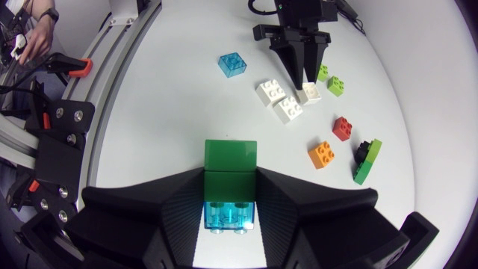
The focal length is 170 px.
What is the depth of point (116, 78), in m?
0.20
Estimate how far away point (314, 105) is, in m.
0.28
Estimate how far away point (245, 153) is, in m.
0.10
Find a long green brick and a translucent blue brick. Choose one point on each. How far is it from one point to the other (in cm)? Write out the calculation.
Long green brick: pixel (362, 171), depth ≈ 22.4 cm
Translucent blue brick: pixel (233, 66), depth ≈ 24.3 cm
Offset in the image plane ≈ 28.0 cm
Depth offset = 24.3 - 22.4 = 1.9 cm
Total distance = √(offset in the image plane² + depth offset²) = √(28.0² + 1.9²) = 28.1 cm
